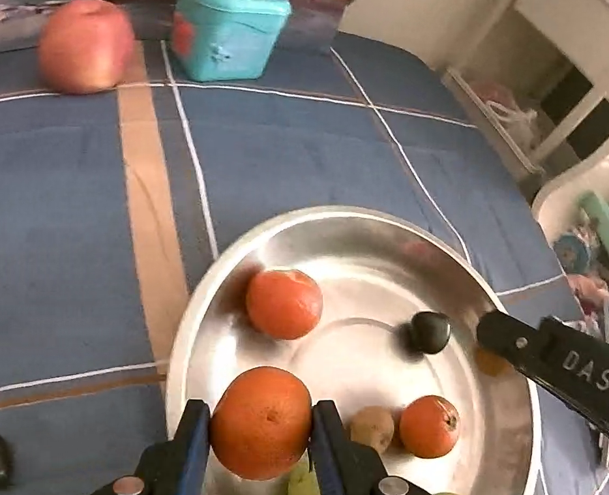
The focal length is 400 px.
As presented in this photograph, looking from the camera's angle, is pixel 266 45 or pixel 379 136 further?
pixel 379 136

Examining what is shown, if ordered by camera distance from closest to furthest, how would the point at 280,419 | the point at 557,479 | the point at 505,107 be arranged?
the point at 280,419 → the point at 557,479 → the point at 505,107

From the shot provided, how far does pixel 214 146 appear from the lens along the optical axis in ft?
0.847

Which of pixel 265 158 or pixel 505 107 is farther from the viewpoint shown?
pixel 505 107

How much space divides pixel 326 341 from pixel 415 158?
0.214 meters

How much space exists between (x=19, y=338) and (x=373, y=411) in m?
0.179

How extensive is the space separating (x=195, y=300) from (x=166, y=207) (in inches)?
2.89

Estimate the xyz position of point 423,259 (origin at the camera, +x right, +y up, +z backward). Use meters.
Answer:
(0.078, -0.007, -0.255)

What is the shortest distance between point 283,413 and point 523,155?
20.29 inches

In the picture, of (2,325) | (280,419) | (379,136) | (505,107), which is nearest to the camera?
(280,419)

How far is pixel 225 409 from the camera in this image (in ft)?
0.344

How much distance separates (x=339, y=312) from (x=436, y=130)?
27.9 centimetres

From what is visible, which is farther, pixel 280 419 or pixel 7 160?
pixel 7 160

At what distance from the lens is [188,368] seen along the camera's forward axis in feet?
0.494

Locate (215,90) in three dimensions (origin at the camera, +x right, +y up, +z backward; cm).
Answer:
(-6.8, 12.8, -30.0)

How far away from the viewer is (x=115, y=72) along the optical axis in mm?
247

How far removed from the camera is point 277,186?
25.9cm

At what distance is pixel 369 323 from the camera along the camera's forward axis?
23.7 cm

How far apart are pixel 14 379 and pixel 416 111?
43.5 cm

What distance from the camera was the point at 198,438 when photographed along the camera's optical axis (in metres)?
0.089

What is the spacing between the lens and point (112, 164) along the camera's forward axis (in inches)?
8.62

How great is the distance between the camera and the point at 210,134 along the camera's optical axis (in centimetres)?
26.4

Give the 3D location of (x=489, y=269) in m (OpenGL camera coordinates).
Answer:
(0.157, -0.014, -0.314)
